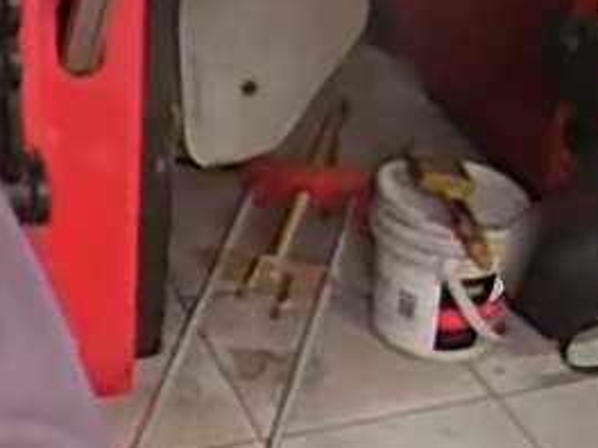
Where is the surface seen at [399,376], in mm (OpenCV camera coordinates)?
(81, 123, 1192)

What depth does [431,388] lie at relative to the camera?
1.182 meters

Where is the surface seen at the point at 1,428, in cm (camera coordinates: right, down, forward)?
(-4.7, 3.2, 23.4)

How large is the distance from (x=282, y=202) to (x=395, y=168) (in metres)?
0.101

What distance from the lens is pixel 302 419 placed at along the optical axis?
115.2 cm

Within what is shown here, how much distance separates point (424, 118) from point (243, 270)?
53.9cm

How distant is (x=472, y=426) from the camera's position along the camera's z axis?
3.755ft

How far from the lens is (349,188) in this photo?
122.2cm

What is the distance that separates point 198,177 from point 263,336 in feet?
0.581

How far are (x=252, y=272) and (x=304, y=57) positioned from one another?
172mm

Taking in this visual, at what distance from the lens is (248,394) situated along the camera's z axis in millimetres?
1174

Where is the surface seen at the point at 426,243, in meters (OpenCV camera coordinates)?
(0.099, 0.015, 1.149)

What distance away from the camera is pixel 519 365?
1.210 meters

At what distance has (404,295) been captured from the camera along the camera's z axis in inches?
46.53

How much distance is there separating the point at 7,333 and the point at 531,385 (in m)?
0.983

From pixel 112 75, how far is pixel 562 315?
20.40 inches

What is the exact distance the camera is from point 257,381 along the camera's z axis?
118.0 centimetres

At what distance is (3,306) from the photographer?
0.257 m
